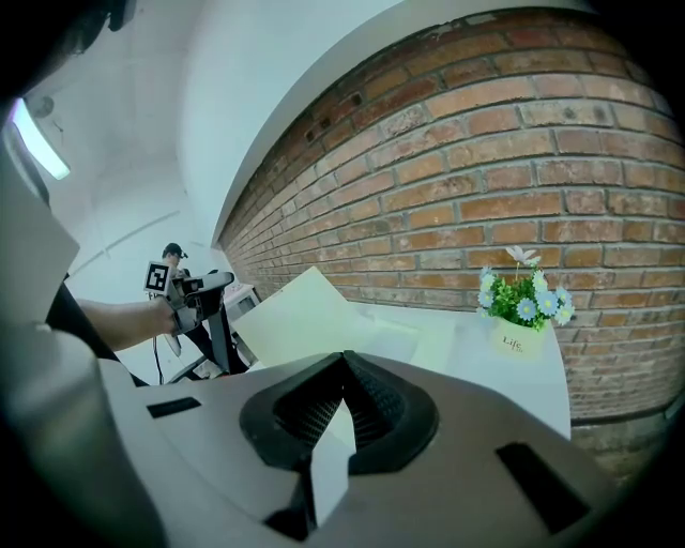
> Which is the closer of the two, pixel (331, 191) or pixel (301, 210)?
pixel (331, 191)
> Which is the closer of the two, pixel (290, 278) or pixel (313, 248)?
pixel (313, 248)
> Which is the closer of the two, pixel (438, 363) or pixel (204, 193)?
pixel (438, 363)
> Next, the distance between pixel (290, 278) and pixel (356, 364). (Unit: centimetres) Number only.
95.8
